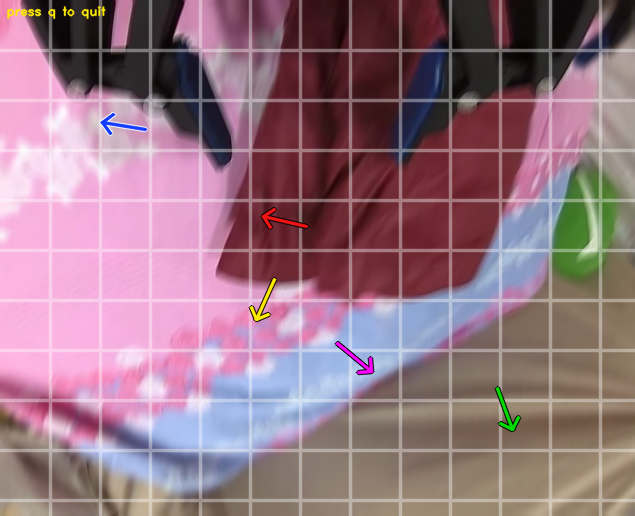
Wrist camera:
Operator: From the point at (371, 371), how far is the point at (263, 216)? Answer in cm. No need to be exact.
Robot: ~43 cm
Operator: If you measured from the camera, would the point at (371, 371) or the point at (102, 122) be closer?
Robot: the point at (102, 122)
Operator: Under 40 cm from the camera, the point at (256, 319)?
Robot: yes
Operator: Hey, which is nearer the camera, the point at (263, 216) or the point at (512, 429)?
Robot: the point at (263, 216)
